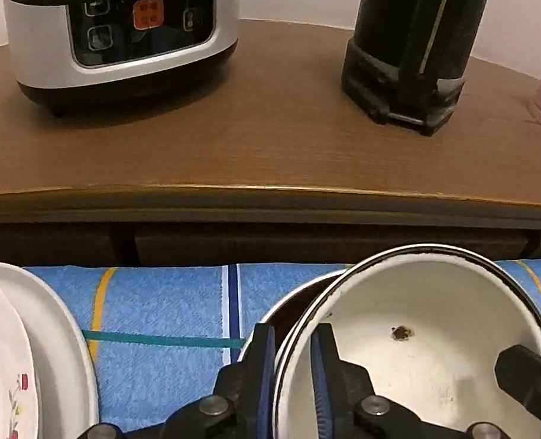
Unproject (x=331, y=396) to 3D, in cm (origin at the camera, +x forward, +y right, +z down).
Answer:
(7.8, 1.4, 4.2)

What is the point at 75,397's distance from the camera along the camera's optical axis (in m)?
0.148

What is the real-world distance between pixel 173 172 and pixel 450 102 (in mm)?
236

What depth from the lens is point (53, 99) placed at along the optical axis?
22.8 centimetres

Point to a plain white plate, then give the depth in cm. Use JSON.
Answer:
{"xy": [66, 354], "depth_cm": 16.4}

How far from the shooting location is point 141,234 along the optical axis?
23.3 cm

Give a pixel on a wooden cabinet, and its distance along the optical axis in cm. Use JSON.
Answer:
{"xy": [273, 142], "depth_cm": 24.5}

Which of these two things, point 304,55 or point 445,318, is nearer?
point 445,318

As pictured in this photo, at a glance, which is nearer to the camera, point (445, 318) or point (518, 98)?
point (445, 318)

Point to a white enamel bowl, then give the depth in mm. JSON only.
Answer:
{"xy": [421, 366], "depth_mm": 133}

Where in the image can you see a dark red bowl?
(279,325)

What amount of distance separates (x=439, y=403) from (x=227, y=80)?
0.297 meters

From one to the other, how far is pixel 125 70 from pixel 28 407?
208 mm

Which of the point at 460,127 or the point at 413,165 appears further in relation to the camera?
the point at 460,127

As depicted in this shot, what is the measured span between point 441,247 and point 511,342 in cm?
5.0

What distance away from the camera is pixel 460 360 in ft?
0.423

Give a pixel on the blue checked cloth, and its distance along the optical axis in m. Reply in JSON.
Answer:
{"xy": [167, 307], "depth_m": 0.196}

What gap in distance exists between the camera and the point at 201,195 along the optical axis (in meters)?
0.208

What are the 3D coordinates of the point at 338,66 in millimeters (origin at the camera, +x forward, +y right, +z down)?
(369, 73, -169)

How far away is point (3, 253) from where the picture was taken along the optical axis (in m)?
0.226

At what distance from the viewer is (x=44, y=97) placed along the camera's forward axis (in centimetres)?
22.7

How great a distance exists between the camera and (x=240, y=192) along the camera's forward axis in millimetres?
209
